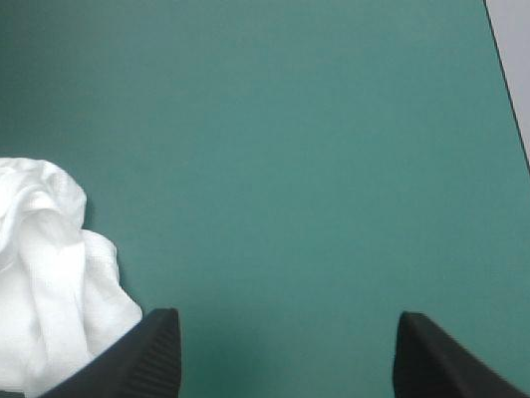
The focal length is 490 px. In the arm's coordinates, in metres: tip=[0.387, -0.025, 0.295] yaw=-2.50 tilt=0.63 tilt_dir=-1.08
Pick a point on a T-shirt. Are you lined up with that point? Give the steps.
T-shirt: pixel (26, 278)
Where the gripper would land if lowered vertically: (247, 344)
Error right in the image ≈ -0.140 m
Error up in the image ≈ 0.038 m
Image right, in the arm's axes = (cos(yaw), sin(yaw)) = (cos(-2.50), sin(-2.50)) = (-0.801, -0.598)
Image up, in the arm's axes = (-sin(yaw), cos(yaw)) = (0.598, -0.801)
Move = error right × image right + error up × image up = -0.140 × (-0.801, -0.598) + 0.038 × (0.598, -0.801) = (0.135, 0.053) m
New position = tip + move = (0.387, -0.025) + (0.135, 0.053) = (0.522, 0.028) m
Length of the move = √(0.135² + 0.053²) = 0.145 m
Lined up (within 0.02 m)? 0.145 ≥ 0.02, so no
